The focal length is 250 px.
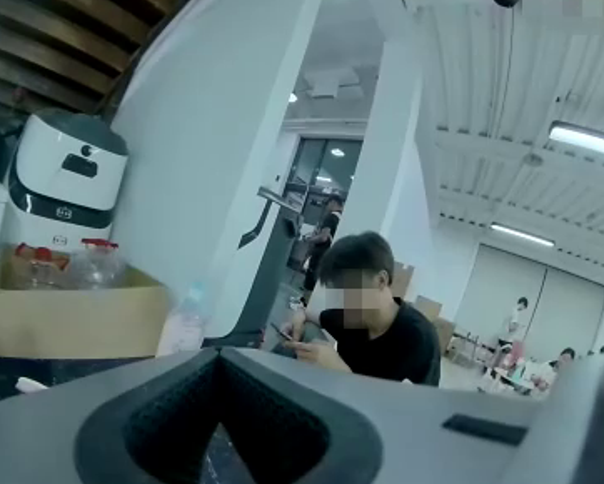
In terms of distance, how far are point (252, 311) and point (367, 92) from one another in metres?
5.131

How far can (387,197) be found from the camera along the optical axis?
4.616ft

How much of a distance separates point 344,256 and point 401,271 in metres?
5.702

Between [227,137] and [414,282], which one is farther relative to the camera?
[414,282]

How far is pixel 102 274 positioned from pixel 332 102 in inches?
244.49

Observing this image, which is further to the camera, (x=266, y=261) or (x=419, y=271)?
(x=419, y=271)

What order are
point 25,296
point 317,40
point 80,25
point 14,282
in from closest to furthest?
point 25,296 → point 14,282 → point 80,25 → point 317,40

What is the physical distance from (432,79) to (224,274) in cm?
237.0

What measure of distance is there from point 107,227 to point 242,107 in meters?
0.898

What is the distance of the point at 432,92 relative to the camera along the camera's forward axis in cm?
212.8

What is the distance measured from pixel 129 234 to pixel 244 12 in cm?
127.1

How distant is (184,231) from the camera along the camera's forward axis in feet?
2.749

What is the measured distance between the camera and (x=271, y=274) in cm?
144.1

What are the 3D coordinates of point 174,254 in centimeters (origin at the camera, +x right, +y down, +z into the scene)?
(-46.2, 5.2, 84.2)

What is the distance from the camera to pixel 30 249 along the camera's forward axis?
593 mm

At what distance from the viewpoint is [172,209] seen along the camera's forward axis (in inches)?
35.35

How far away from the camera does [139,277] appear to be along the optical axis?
2.862ft

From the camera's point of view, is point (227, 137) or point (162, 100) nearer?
point (227, 137)

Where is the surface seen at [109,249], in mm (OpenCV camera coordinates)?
(-819, 46, 874)

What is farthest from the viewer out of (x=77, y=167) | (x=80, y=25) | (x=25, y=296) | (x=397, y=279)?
(x=397, y=279)

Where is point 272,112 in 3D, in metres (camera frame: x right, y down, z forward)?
(-0.078, -0.430, 0.783)

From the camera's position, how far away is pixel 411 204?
6068 millimetres

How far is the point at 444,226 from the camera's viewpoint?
5.928 meters
